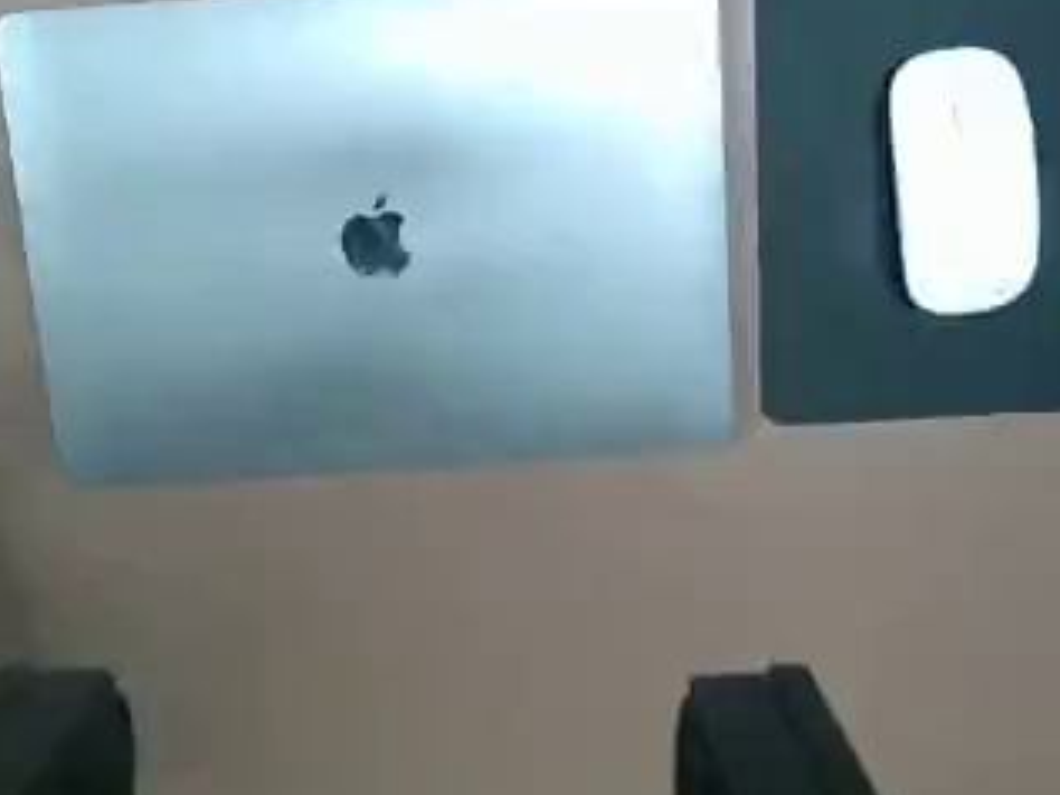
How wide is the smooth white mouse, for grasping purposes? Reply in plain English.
0.060 meters or so.
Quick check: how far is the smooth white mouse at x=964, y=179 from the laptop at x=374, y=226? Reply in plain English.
I get 0.250 meters.
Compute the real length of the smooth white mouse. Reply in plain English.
Looks like 0.112 meters.
